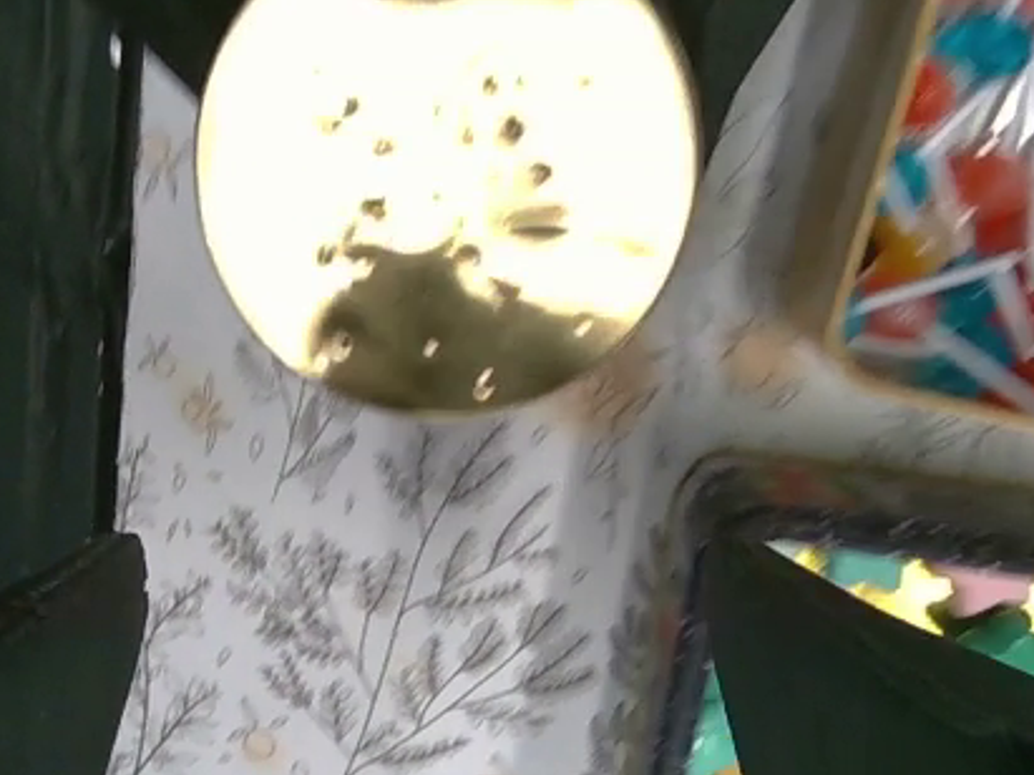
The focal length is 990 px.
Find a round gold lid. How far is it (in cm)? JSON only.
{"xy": [451, 142], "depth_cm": 15.6}
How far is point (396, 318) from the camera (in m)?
0.165
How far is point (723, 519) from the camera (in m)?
0.195
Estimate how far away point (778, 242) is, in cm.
21.9
